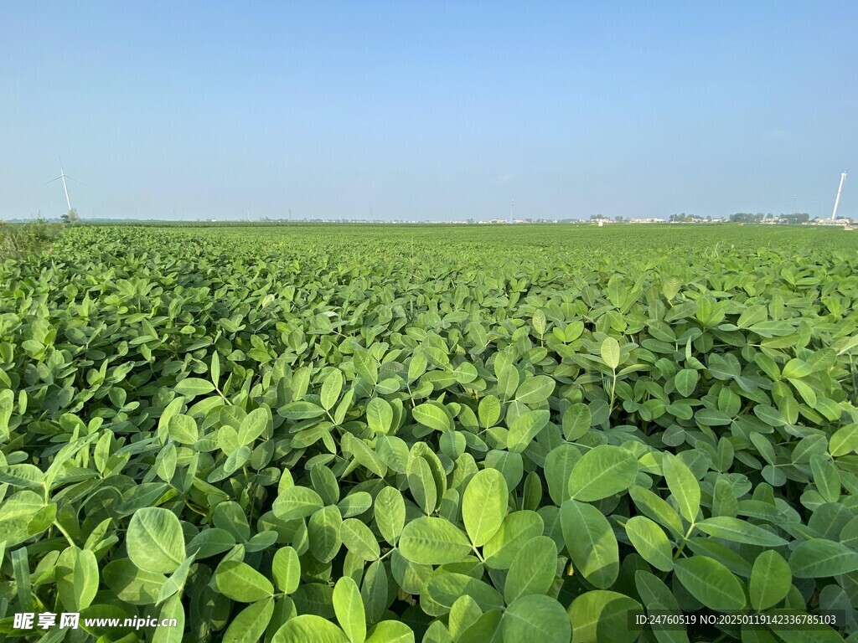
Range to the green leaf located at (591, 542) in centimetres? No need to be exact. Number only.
28
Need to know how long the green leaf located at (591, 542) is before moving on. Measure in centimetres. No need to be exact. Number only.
5
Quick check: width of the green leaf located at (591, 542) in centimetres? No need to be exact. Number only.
3
